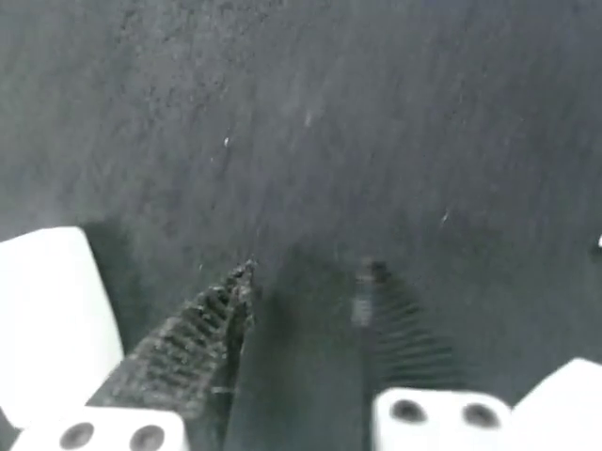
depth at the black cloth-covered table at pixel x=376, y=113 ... 13.9 cm
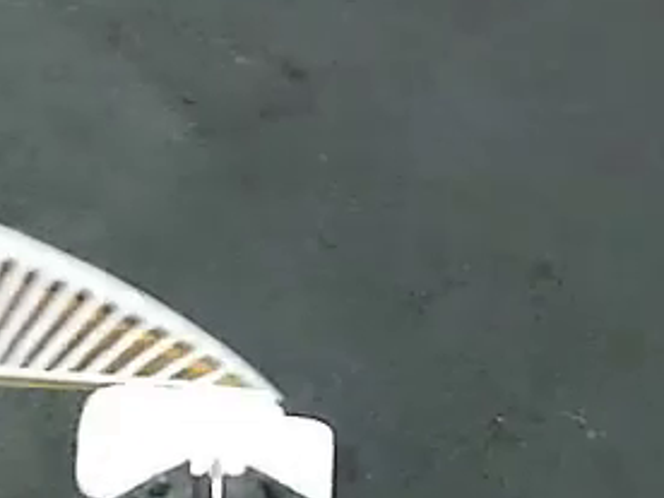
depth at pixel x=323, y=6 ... 34.4 cm
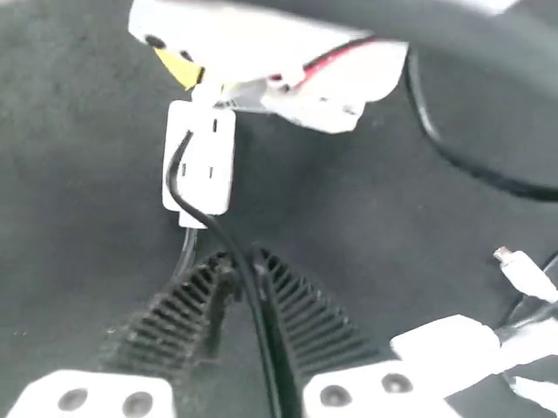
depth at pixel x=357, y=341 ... 8.9 cm
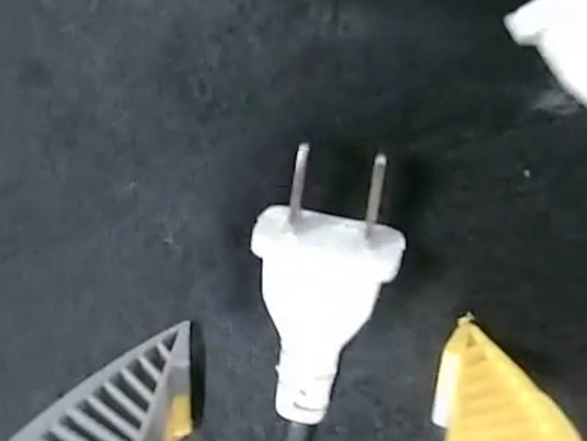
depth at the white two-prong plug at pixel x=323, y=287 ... 10.6 cm
